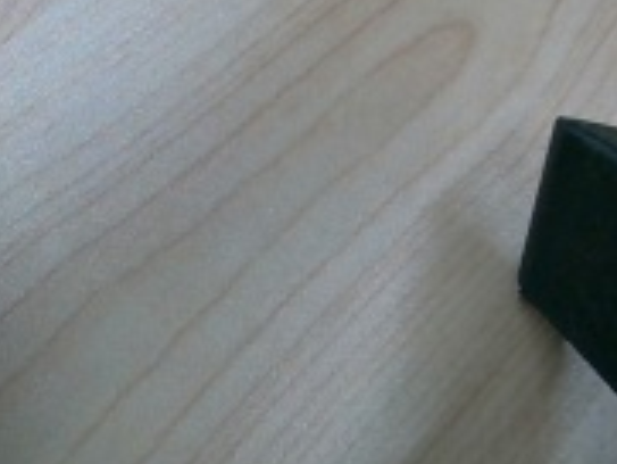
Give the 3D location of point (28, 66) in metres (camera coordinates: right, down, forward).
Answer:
(-0.041, -0.024, 0.102)

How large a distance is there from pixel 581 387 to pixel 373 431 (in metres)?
0.027

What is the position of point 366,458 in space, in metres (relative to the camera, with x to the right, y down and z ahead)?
(0.006, 0.027, 0.095)

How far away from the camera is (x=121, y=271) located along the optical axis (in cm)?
9.5

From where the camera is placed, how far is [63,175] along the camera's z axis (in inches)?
3.85

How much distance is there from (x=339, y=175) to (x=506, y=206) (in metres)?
0.023

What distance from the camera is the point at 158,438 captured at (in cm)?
9.0

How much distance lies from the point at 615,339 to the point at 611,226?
1.1 cm

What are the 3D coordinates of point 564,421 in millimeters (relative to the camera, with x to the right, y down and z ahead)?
(30, 23, 101)

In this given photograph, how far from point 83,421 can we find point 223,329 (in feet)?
0.068

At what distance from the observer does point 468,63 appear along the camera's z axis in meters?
0.117

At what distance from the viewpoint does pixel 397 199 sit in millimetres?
107

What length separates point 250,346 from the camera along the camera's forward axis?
0.096 meters

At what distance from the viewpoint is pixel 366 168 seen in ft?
0.353

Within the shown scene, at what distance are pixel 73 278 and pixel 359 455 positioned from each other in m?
0.042

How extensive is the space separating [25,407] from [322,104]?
0.059 metres

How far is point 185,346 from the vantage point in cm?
9.4

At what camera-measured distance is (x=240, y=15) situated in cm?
11.2
